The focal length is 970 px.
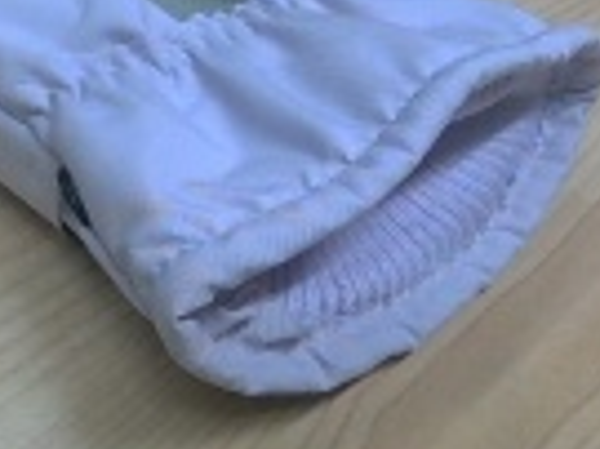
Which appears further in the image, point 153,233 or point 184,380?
point 184,380

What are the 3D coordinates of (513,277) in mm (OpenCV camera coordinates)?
(40, 10, 192)

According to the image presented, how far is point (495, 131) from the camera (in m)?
0.18

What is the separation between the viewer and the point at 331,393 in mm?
163

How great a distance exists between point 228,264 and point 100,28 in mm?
60

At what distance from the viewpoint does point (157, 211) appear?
0.14 meters

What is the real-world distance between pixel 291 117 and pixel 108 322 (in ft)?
0.15

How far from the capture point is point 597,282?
195 mm

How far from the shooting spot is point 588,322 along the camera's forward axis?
0.19m

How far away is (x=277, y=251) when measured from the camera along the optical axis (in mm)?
133

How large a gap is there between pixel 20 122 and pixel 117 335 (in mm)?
40

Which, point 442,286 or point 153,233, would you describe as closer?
point 153,233

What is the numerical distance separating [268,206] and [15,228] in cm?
6.1

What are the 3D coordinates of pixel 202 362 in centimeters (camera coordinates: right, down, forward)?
(-1.4, 1.9, 13.5)

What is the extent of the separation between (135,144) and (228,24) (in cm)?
4.5

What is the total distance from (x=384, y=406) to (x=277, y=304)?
0.03 meters

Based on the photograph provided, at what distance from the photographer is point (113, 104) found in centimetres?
15.3

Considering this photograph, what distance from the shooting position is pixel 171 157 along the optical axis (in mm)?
144

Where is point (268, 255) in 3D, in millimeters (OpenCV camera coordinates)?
(-5, 4, 133)

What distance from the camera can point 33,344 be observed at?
0.16 m
